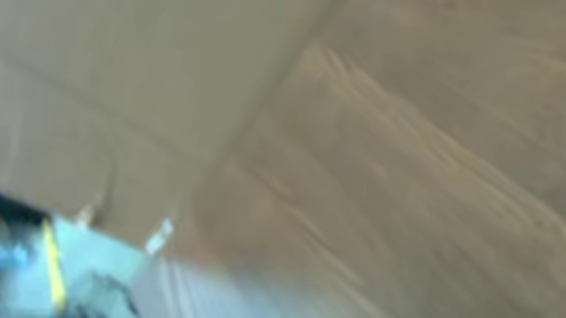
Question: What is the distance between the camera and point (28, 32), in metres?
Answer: 0.803 m

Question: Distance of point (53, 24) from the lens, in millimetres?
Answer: 809 mm

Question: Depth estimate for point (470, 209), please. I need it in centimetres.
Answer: 58.6 cm

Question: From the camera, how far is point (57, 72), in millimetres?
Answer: 833 mm

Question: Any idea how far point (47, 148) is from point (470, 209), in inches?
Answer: 20.7 in

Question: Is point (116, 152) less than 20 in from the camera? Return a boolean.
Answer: False

